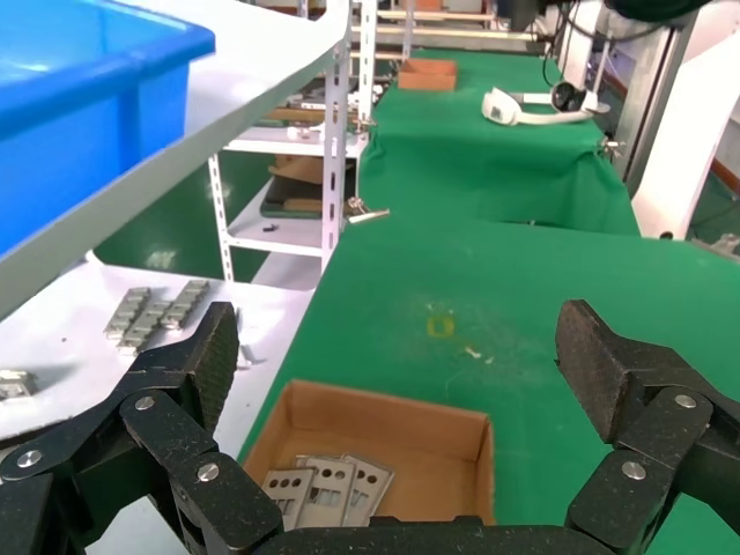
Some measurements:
**Question:** What's the depth of the box at [426, 433] in this frame? Roughly is fine.
**Answer:** 435 mm or so.

**Question:** distance camera pixel [243, 213]
Roughly is fine.
**Answer:** About 1753 mm from the camera.

**Question:** Pixel [250, 456] is how far from the camera? Roughly is fine.
**Answer:** About 393 mm.

